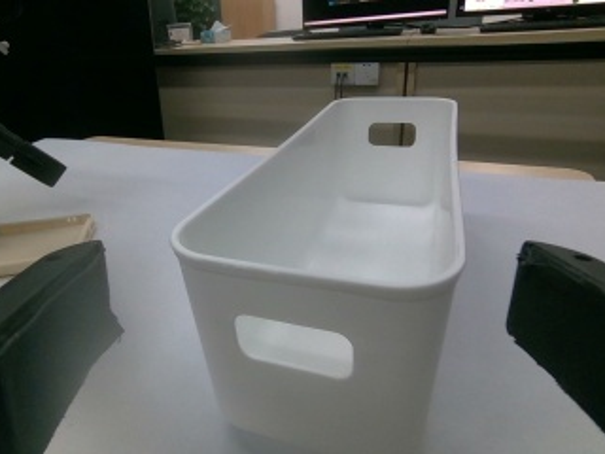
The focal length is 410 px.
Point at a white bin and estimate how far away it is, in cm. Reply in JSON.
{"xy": [322, 250], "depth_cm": 31.4}
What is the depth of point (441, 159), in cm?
33.0
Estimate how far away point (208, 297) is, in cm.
14.2
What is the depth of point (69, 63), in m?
1.49
